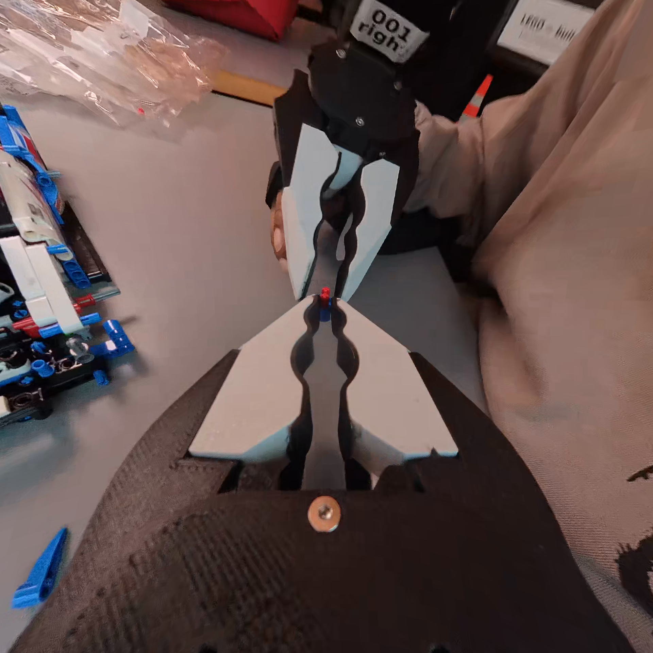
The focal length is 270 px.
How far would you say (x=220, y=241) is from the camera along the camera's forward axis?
0.25 metres

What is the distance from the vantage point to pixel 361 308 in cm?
23.6

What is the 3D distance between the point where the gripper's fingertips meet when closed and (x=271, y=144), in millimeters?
360

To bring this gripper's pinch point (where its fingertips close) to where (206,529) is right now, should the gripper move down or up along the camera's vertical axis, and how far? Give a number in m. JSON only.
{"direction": "down", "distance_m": 0.050}

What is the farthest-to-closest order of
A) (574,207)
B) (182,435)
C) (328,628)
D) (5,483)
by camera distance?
1. (574,207)
2. (5,483)
3. (182,435)
4. (328,628)

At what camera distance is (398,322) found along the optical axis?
9.26 inches

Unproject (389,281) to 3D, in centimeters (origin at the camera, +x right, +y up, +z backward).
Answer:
(6.1, 4.4, -26.6)

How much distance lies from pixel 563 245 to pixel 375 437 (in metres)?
0.21

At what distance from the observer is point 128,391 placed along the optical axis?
15.5 centimetres

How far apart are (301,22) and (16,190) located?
1.43 meters

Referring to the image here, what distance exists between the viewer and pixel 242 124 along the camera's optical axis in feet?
1.36

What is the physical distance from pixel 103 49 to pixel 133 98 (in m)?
0.07

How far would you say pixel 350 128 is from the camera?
169 mm

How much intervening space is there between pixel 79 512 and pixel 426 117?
35.6 cm

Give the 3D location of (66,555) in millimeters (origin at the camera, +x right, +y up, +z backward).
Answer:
(-106, -94, -112)

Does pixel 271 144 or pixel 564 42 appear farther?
pixel 564 42

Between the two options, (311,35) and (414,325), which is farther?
(311,35)

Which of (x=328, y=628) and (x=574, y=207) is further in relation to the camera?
(x=574, y=207)

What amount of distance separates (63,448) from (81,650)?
137 millimetres

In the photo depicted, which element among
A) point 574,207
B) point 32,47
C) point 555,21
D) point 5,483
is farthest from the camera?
point 555,21

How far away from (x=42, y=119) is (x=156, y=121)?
114 mm

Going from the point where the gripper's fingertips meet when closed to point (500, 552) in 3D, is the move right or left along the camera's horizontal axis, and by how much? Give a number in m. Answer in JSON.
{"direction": "right", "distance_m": 0.029}

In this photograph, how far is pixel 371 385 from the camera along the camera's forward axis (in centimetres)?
8.3

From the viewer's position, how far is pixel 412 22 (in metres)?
0.14

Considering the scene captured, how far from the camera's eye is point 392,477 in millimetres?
59

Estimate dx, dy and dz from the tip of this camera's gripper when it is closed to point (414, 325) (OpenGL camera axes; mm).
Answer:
(76, -14, -84)

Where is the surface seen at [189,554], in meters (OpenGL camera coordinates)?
(-0.022, -0.037, -0.045)
